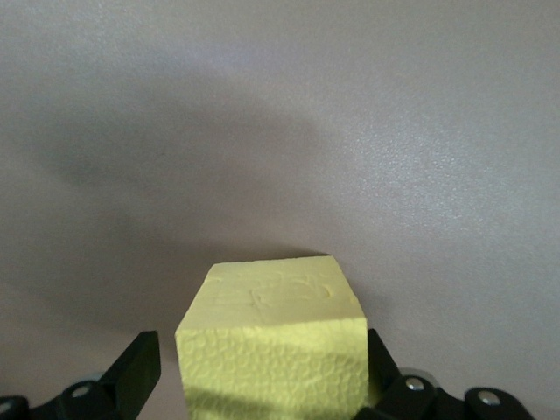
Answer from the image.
From the tips of the fingers, how far is it to the yellow block near x=271, y=336 in centimetres? A rough figure will do. Format: JSON
Answer:
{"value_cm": 7}
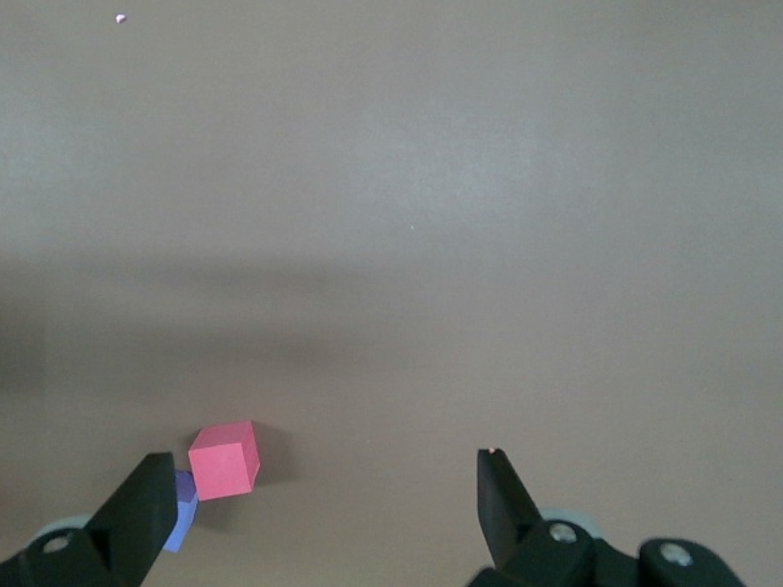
From the tips of the fingers, how far is it to the pink cube near x=223, y=450 in centimetres? A rough figure will do. Format: JSON
Answer:
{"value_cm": 43}
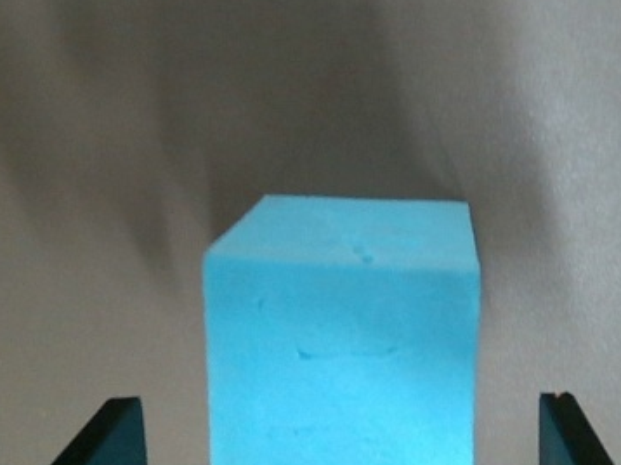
From the tips of the fingers, how far is it to the cube near x=342, y=301 in centimetres? A rough figure will do. Format: JSON
Answer:
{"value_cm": 4}
